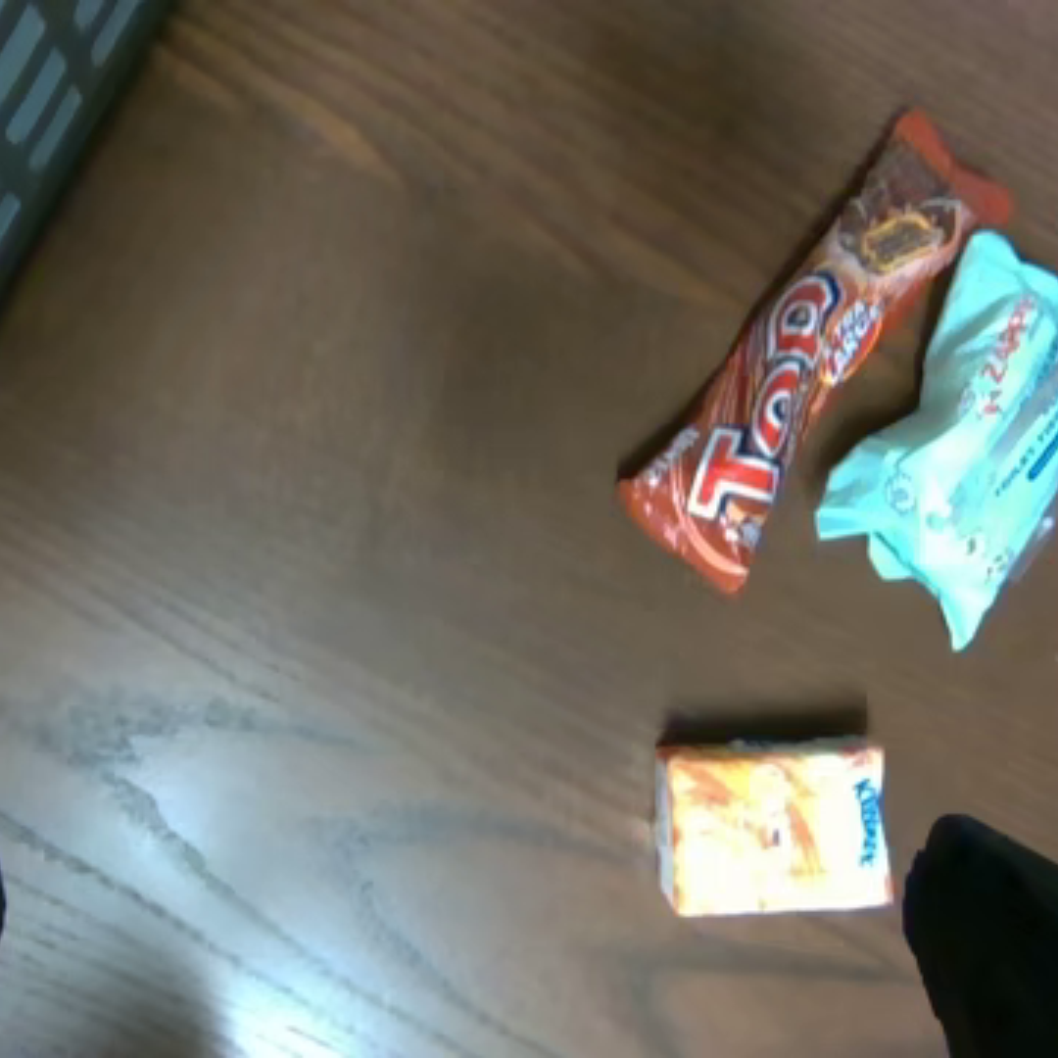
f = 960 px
3 cm of clearance, enough for the small orange box at [774, 841]? No
Camera-to-orange packet at [700, 495] range? 31.4 cm.
